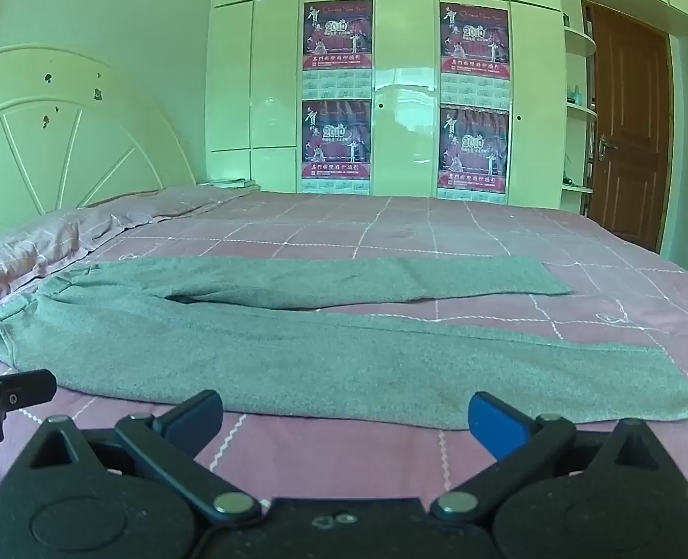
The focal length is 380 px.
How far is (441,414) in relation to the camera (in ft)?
0.873

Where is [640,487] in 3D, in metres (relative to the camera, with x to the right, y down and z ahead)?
(0.055, 0.037, 0.047)

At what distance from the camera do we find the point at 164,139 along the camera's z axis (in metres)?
1.690

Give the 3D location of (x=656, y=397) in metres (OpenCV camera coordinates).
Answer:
(0.279, 0.100, 0.247)

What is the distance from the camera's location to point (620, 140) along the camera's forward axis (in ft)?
6.966

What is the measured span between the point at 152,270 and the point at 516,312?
1.822 feet

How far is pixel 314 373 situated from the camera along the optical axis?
1.065ft

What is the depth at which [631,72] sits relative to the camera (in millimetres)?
1913

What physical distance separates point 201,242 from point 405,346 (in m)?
0.617

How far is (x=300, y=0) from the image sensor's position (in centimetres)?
175.1

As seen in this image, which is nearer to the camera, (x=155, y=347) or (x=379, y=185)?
(x=155, y=347)

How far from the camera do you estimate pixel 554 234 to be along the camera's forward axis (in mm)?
910

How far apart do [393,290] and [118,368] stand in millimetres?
365

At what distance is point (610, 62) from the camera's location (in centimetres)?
192.3

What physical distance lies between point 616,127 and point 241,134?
100.90 inches

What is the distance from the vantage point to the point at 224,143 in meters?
2.153

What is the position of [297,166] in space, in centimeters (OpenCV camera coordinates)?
(-27.2, -65.6, 215.3)

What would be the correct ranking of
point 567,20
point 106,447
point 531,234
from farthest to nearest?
point 567,20 → point 531,234 → point 106,447

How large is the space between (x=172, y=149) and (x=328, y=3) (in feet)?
3.848

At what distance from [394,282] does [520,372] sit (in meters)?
0.281

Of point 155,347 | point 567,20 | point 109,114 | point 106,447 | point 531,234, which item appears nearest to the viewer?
point 106,447

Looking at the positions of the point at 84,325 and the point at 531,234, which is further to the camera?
the point at 531,234

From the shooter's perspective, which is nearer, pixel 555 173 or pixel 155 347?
pixel 155 347
